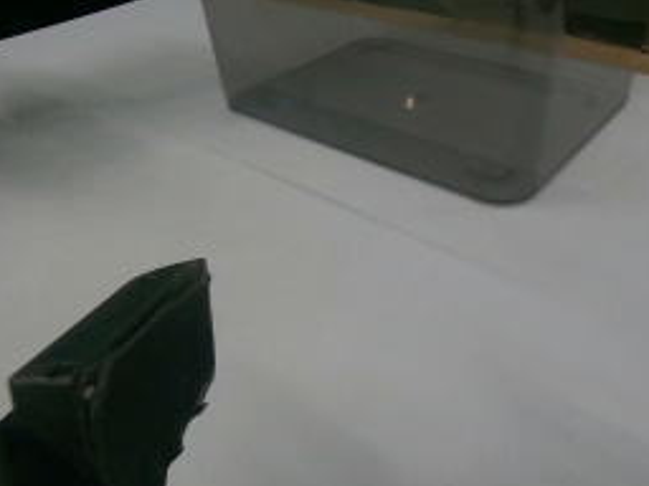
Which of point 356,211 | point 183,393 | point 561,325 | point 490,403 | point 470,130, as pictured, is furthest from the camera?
point 356,211

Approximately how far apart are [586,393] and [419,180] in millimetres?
144

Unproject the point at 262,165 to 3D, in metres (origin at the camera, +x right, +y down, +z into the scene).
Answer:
(-0.034, -0.043, 0.318)

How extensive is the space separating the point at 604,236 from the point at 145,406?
22.3cm

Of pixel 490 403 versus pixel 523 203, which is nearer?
pixel 490 403

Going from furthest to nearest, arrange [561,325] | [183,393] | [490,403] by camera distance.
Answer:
[561,325] → [490,403] → [183,393]

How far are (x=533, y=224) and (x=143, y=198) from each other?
0.659 ft

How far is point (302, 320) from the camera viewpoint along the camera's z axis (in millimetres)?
221

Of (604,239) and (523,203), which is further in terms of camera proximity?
(523,203)

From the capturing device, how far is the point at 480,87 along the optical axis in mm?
232

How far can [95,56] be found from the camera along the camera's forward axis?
49.2 cm

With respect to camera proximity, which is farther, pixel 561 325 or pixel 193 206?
pixel 193 206

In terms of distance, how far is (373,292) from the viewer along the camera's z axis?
228 mm

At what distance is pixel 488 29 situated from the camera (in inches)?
8.53

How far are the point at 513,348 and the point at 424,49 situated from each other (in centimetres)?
13.5

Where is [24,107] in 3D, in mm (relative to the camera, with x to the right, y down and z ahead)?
(-211, -96, 419)

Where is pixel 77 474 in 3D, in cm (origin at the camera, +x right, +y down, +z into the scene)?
(-2.8, 2.6, 6.4)

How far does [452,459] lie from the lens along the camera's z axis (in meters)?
0.17

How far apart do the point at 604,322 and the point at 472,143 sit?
0.328ft

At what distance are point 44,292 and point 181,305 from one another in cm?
20.1

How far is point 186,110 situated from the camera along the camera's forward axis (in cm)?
38.7

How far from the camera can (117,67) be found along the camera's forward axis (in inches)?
18.44

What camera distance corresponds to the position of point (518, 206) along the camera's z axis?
10.28 inches
